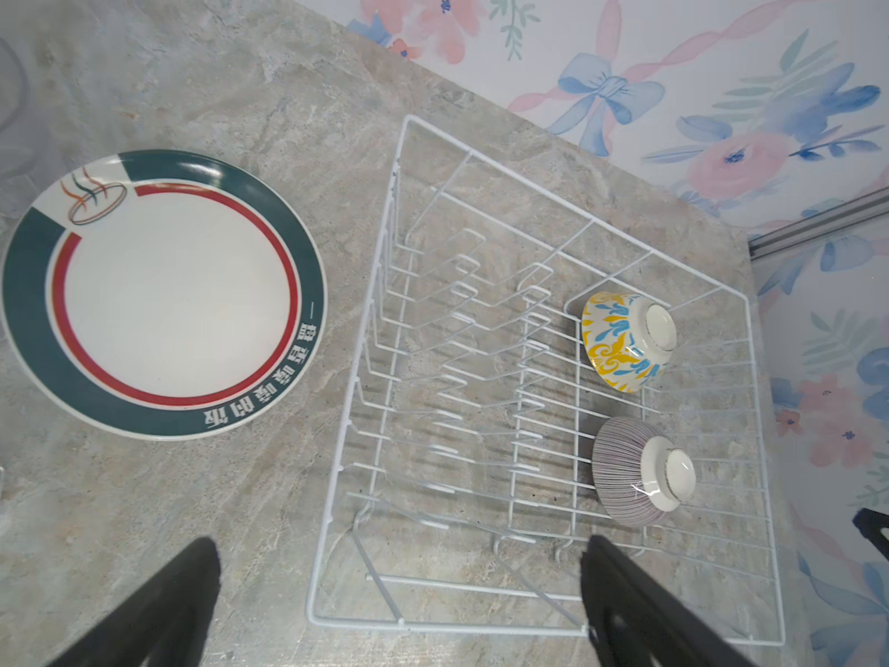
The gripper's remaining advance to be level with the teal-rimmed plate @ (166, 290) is 206 millimetres.
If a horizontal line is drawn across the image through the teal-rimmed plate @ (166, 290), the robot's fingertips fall below it.
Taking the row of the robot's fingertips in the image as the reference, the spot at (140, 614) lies below it.
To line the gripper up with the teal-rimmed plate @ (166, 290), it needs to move 171 millimetres left.
